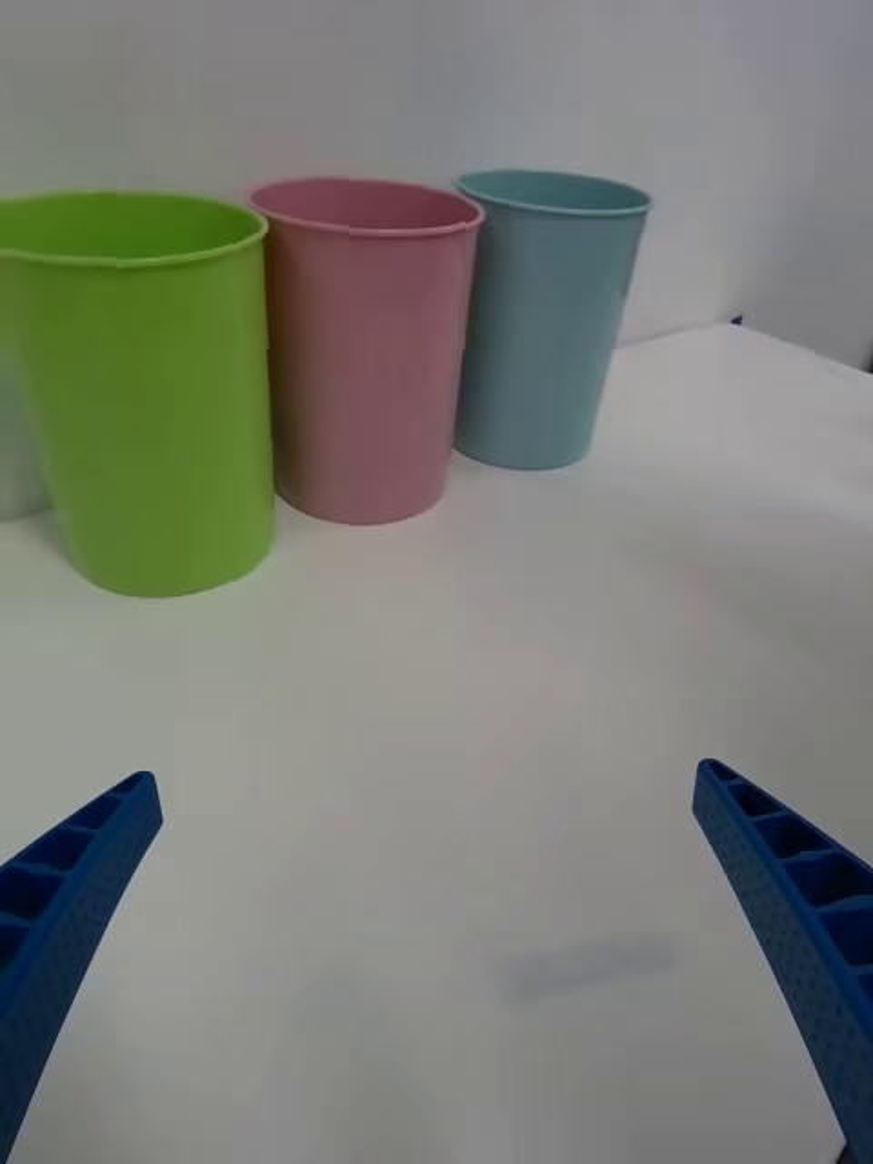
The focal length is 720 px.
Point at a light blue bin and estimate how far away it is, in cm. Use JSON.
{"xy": [548, 315], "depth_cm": 57.7}
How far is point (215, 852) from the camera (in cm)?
34.9
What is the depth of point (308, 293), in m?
0.47
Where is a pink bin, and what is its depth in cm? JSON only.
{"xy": [366, 346], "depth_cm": 48.4}
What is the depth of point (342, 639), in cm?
47.6
